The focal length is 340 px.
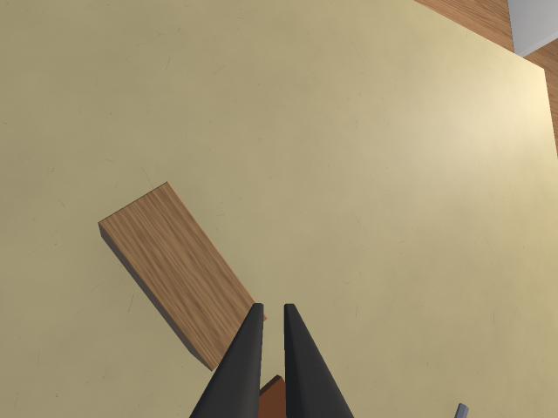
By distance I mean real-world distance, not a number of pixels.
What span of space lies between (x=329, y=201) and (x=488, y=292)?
225 millimetres

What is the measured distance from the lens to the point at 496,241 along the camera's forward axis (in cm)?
41.0

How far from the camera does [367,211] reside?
335 millimetres

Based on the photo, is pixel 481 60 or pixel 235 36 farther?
pixel 481 60

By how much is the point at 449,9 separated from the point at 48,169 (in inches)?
88.83

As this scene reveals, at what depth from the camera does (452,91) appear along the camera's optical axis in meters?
0.432

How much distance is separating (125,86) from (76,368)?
0.197 meters

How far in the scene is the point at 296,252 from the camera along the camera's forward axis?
0.961 ft

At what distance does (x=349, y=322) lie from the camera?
0.989 feet

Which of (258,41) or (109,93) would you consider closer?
(109,93)

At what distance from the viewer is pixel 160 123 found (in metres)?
0.265

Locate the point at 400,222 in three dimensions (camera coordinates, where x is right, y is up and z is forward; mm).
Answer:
(124, -14, 351)

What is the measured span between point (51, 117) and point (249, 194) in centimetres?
14.9

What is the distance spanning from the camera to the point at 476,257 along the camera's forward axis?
389 mm

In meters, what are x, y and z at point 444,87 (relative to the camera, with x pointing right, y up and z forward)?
(0.205, 0.151, 0.426)

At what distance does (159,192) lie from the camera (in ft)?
0.639

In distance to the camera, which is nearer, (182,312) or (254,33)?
(182,312)
